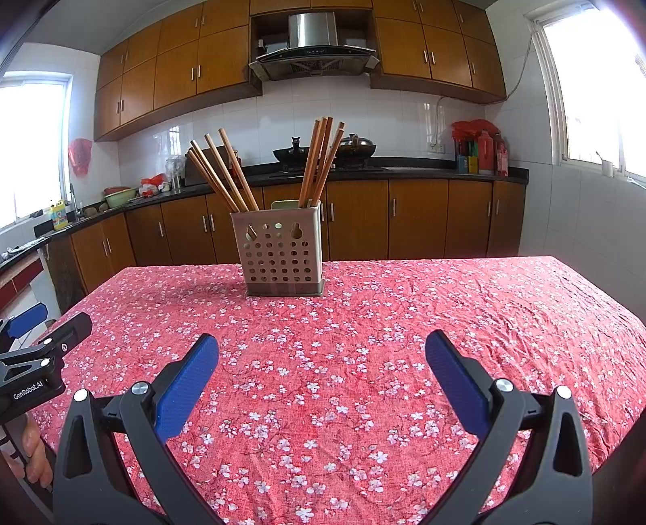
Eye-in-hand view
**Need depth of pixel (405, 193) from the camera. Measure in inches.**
54.7in

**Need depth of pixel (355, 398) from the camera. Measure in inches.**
8.1in

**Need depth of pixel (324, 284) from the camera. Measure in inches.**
16.5in

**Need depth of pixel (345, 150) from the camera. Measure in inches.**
58.1in

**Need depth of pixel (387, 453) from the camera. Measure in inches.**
5.8in

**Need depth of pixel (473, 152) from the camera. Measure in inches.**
62.9in

